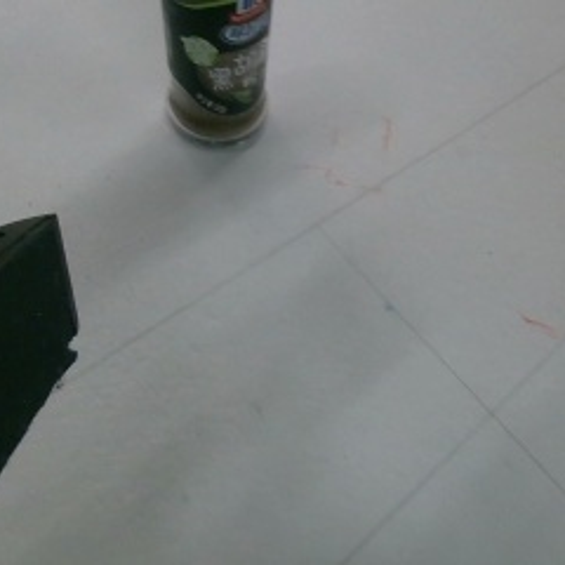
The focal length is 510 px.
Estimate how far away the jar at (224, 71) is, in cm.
18.4
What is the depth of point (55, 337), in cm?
8.0
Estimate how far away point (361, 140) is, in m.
0.22
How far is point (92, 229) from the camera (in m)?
0.18
